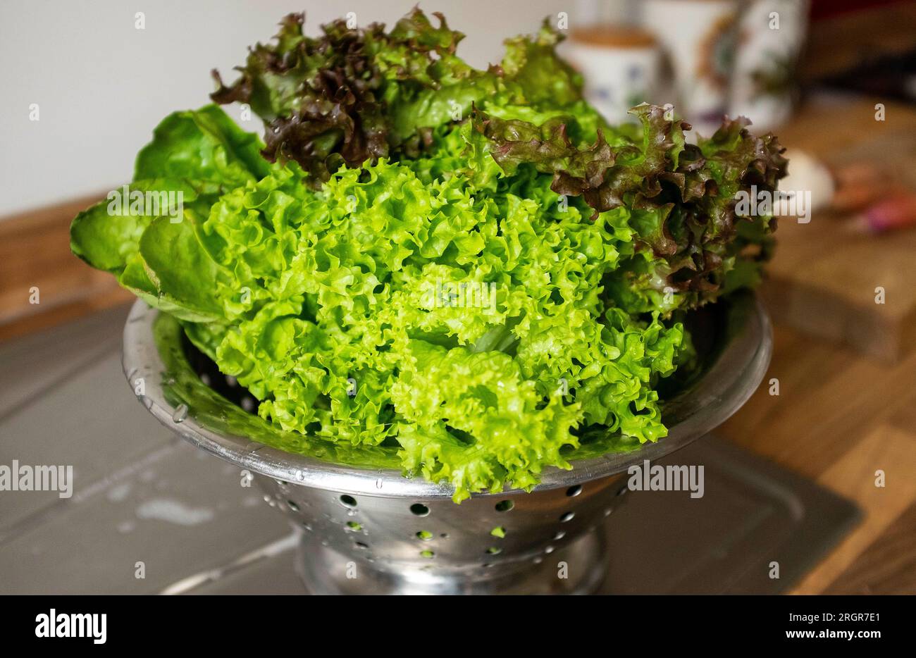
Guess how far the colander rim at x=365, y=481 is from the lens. Approx. 0.441 metres
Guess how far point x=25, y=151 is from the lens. Approx. 0.720 metres
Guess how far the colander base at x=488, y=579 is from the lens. Approx. 0.521 metres
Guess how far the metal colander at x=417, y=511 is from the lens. Approx. 0.466 metres
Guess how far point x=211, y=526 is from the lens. Approx. 0.585 metres
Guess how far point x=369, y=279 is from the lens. Approx. 0.467 metres
